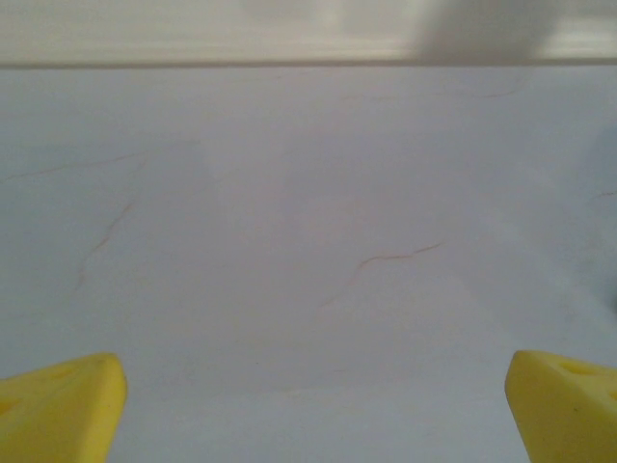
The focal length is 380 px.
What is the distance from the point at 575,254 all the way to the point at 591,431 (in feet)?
1.002

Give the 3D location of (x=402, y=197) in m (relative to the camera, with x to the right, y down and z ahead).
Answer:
(0.086, -0.030, 0.350)

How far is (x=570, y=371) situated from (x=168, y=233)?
29.6 cm

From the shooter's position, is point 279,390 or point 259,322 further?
point 259,322

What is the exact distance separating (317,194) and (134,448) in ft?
0.767

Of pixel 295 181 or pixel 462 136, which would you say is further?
pixel 462 136

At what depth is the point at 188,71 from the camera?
460mm

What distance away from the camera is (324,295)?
28.8 centimetres

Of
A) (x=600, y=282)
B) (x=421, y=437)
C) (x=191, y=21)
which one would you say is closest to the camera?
(x=421, y=437)

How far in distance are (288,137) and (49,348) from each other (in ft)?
0.898

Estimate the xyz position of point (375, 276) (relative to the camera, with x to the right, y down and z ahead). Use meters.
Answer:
(0.052, 0.037, 0.300)

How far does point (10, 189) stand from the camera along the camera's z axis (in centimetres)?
34.1

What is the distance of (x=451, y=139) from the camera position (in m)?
0.403

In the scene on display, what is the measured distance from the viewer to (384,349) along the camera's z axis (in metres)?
0.265

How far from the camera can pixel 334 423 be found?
0.235 meters

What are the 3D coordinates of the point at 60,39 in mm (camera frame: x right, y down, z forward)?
(-292, -223, 440)

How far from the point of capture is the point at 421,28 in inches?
18.57

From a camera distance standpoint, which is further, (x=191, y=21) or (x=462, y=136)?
(x=191, y=21)

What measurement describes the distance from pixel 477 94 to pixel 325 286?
1.069 ft

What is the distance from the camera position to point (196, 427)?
0.231m

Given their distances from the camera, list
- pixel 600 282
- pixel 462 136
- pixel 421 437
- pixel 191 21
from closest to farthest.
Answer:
pixel 421 437 → pixel 600 282 → pixel 462 136 → pixel 191 21

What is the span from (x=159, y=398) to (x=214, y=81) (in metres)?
0.354

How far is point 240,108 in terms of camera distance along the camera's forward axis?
0.420 meters
